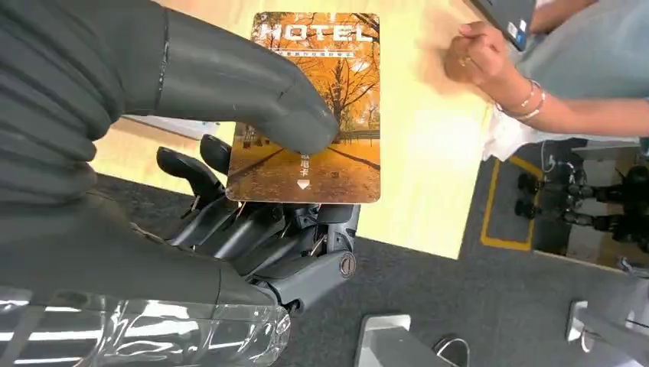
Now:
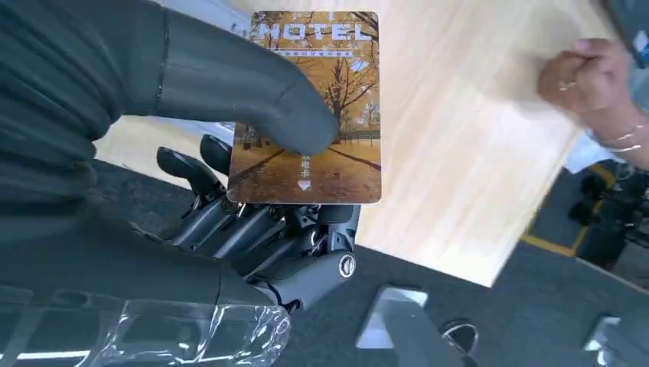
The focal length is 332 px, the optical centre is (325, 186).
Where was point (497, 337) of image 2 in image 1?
[487, 346]
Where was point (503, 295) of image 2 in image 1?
[481, 302]
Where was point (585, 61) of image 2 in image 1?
[471, 40]
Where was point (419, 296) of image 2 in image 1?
[402, 319]
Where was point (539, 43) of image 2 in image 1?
[436, 35]
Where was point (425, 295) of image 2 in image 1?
[407, 318]
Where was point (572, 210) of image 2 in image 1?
[515, 207]
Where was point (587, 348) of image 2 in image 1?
[570, 337]
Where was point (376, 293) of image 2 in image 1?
[361, 325]
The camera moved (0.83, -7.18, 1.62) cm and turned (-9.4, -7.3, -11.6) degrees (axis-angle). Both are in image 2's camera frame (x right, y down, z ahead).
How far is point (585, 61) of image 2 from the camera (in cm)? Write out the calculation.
Same point in image 1: (471, 40)
Lens distortion: small
Corrected for the turn = (471, 40) rotated by (9.4, 7.3, 11.6) degrees = (579, -1)
Disparity in y = -1 - 61 = -62 px
Pixels from centre = -1 - 186 = -187 px
Depth = (focal length * move down - pixels from centre * move ahead) / disparity = (332 * (-7.18) - (-187) * 1.62) / (-62) = (-2383.76 - (-302.94)) / (-62) = -2080.82 / (-62) = 33.6 cm
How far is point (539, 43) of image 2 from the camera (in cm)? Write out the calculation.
Same point in image 1: (436, 35)
Lens distortion: small
Corrected for the turn = (436, 35) rotated by (9.4, 7.3, 11.6) degrees = (538, -13)
Disparity in y = -13 - 43 = -56 px
Pixels from centre = -13 - 186 = -199 px
Depth = (focal length * move down - pixels from centre * move ahead) / disparity = (332 * (-7.18) - (-199) * 1.62) / (-56) = (-2383.76 - (-322.38)) / (-56) = -2061.38 / (-56) = 36.8 cm
